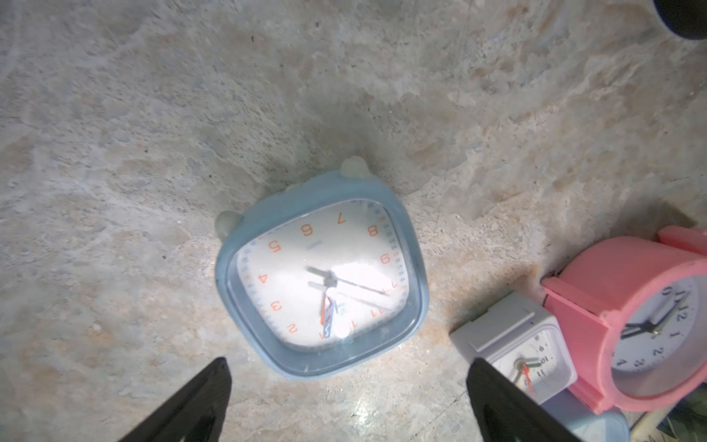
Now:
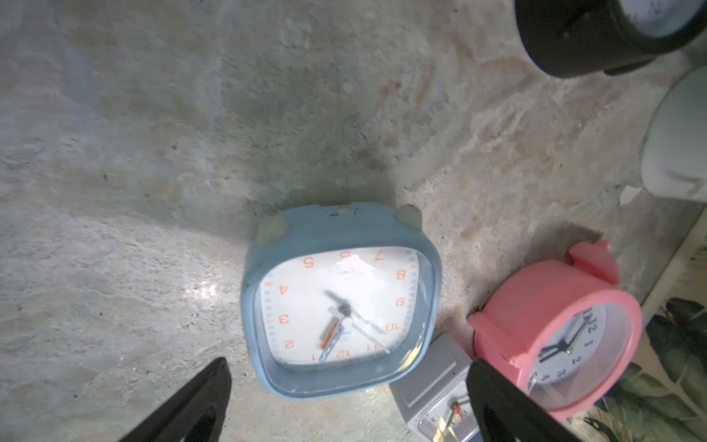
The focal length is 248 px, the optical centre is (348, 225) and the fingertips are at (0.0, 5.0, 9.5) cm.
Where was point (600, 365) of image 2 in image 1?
[685, 361]
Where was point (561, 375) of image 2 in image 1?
[639, 365]
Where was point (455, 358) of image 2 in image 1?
[533, 309]
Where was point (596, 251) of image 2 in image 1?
[692, 233]
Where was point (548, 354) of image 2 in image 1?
[630, 331]
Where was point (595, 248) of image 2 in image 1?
[691, 231]
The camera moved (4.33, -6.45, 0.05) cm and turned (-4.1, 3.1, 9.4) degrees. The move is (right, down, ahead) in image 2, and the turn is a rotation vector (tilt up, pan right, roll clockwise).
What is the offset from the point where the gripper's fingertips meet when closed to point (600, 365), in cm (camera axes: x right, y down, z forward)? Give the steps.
Match in image 1: (685, 361)
Lens distortion: small
Corrected for the turn = (685, 361) rotated by (4.1, -3.1, -9.4) degrees = (656, 281)
Parallax in y = 281 - 365 = -84 px
Pixels from centre = 281 - 225 = 56 px
Depth = (focal length * move down - pixels from centre * move ahead) / parallax = (248 * (-6.45) - 56 * 0.05) / (-84) = (-1599.6 - 2.8) / (-84) = -1602.4 / (-84) = 19.1 cm
Right of the camera: about 19.5 cm
Down from the camera: about 10.2 cm
Offset = (right, down, depth) - fingertips = (19.5, 10.2, 19.1) - (0.0, 5.0, 9.5) = (19.5, 5.2, 9.6) cm
Would closing now pinch that exact spot? no
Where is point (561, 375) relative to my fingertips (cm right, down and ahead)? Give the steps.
Match in image 1: (639, 365)
Lens distortion: small
Corrected for the turn = (639, 365) rotated by (4.1, -3.1, -9.4) degrees = (617, 292)
Parallax in y = 292 - 375 = -83 px
Pixels from centre = 292 - 225 = 67 px
Depth = (focal length * move down - pixels from centre * move ahead) / parallax = (248 * (-6.45) - 67 * 0.05) / (-83) = (-1599.6 - 3.35) / (-83) = -1602.95 / (-83) = 19.3 cm
Right of the camera: about 16.7 cm
Down from the camera: about 10.9 cm
Offset = (right, down, depth) - fingertips = (16.7, 10.9, 19.3) - (0.0, 5.0, 9.5) = (16.7, 5.9, 9.8) cm
Would closing now pinch that exact spot? no
